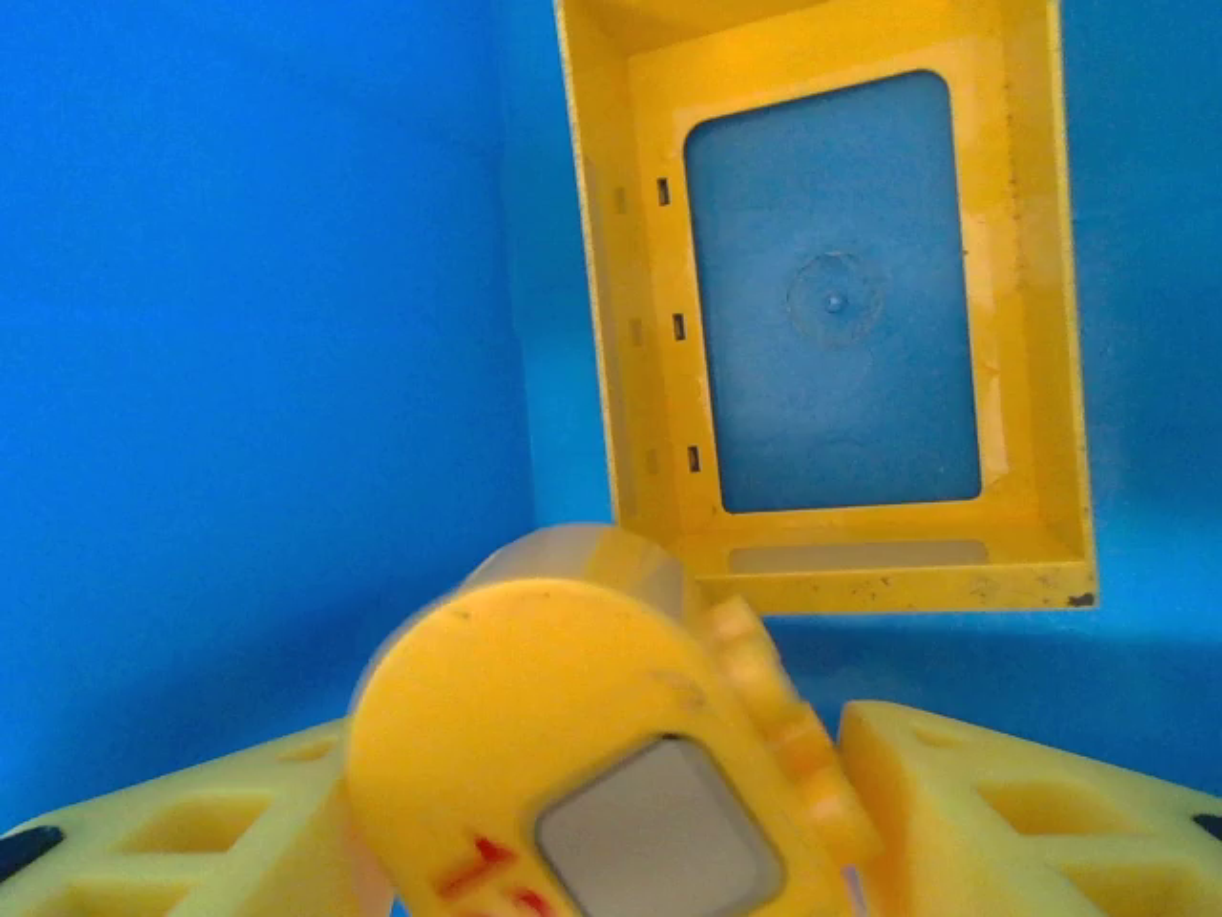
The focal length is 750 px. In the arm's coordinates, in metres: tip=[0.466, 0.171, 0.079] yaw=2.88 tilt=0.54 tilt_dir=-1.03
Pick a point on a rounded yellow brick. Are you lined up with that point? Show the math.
Rounded yellow brick: at (573, 726)
Where the gripper would land: (622, 741)
Error right in the picture ~ 0.007 m (as if seen from straight overhead; perspective puts the point's pixel left of the landing spot)
Error up in the picture ~ 0.013 m
Picture right, in the arm's axes = (cos(yaw), sin(yaw)) = (cos(2.88), sin(2.88)) = (-0.966, 0.259)
Picture up, in the arm's axes = (-sin(yaw), cos(yaw)) = (-0.259, -0.966)
Move = error right * picture right + error up * picture up = 0.007 * (-0.966, 0.259) + 0.013 * (-0.259, -0.966) = (-0.010, -0.011) m
New position = tip + move = (0.466, 0.171) + (-0.010, -0.011) = (0.456, 0.160) m
Distance to move = sqrt((-0.010)**2 + (-0.011)**2) = 0.015 m
Lined up (within 0.02 m)? 0.015 < 0.02, so yes
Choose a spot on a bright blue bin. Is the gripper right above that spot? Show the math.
Bright blue bin: at (249, 287)
Where the gripper would land: (622, 741)
Error right in the picture ~ -0.046 m
Error up in the picture ~ 0.058 m
Picture right, in the arm's axes = (cos(yaw), sin(yaw)) = (cos(2.88), sin(2.88)) = (-0.966, 0.259)
Picture up, in the arm's axes = (-sin(yaw), cos(yaw)) = (-0.259, -0.966)
Move = error right * picture right + error up * picture up = -0.046 * (-0.966, 0.259) + 0.058 * (-0.259, -0.966) = (0.029, -0.068) m
New position = tip + move = (0.466, 0.171) + (0.029, -0.068) = (0.495, 0.103) m
Distance to move = sqrt(0.029**2 + (-0.068)**2) = 0.074 m
Lined up (within 0.02 m)? 0.074 >= 0.02, so no
